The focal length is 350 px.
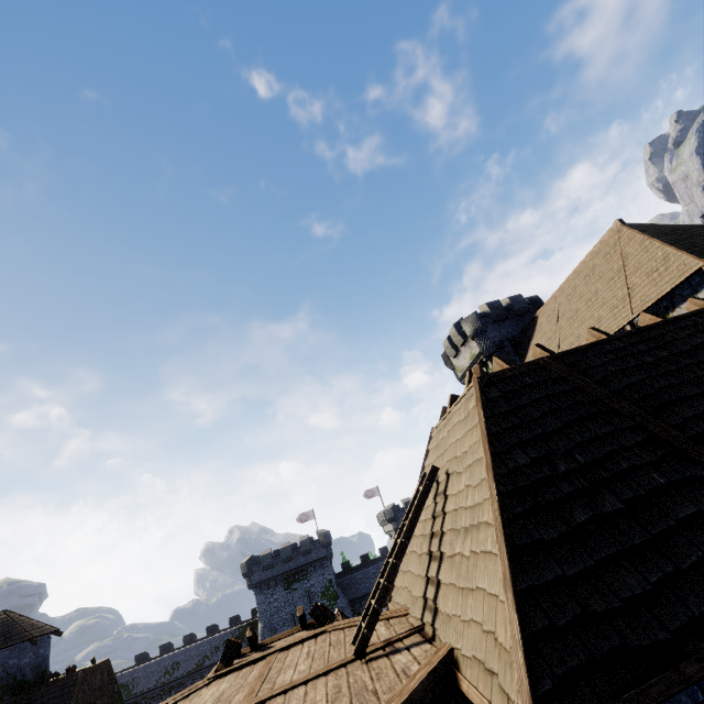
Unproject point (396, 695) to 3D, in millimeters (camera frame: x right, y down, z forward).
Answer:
(448, 3456, 3539)

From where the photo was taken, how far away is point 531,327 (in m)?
27.3

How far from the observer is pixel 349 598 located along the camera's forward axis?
46.3 meters

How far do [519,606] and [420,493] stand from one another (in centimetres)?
310

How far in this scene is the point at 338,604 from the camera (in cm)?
4366

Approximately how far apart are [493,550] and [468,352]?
2897 centimetres

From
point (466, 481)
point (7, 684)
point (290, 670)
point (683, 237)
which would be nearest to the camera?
point (466, 481)

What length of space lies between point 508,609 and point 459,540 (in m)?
1.80

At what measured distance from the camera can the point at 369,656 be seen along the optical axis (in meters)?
5.14

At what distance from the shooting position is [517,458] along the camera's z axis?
4.40 metres

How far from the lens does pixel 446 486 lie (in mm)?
6109

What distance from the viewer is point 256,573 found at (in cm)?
4444

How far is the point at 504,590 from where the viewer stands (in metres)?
3.15

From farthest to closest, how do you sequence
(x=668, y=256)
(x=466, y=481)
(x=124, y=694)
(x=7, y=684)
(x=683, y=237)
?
(x=124, y=694)
(x=7, y=684)
(x=683, y=237)
(x=668, y=256)
(x=466, y=481)

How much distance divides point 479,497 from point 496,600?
118 centimetres

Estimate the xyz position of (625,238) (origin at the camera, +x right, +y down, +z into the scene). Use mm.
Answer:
(14136, -5888, 18203)

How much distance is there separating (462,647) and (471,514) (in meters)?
1.38

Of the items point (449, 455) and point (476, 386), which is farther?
point (449, 455)

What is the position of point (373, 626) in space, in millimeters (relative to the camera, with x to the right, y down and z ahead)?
(316, 4048, 5191)

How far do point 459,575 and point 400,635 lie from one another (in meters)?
1.87

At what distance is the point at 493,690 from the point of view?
120 inches

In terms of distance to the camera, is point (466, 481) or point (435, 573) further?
point (435, 573)
